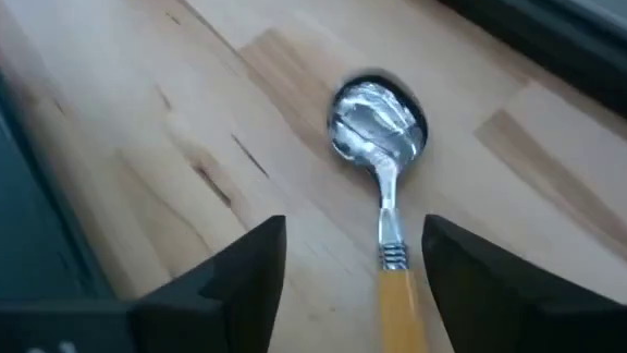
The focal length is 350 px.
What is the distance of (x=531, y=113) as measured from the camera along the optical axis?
16.5 cm

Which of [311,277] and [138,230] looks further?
[138,230]

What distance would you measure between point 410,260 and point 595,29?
0.137m

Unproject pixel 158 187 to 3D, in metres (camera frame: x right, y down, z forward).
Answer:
(-0.079, 0.006, 0.180)

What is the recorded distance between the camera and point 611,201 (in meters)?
0.143

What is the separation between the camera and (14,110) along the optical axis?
205 mm

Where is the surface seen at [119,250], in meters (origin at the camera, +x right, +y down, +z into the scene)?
(-0.092, 0.035, 0.169)

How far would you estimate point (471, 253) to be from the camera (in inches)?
3.01

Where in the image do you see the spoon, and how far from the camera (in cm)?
(379, 131), 15.8 cm

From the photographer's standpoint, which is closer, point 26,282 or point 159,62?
point 26,282

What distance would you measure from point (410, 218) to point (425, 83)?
74 mm

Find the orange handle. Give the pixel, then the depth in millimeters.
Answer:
(400, 300), 132 millimeters

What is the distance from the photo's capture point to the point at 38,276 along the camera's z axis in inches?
6.63

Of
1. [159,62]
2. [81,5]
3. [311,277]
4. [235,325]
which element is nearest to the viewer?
[235,325]

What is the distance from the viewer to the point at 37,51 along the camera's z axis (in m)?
0.238

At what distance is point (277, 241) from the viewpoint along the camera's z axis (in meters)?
0.090

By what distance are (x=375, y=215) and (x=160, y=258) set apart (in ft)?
0.329

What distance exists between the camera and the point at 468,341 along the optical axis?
0.256ft

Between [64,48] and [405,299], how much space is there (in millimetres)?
261
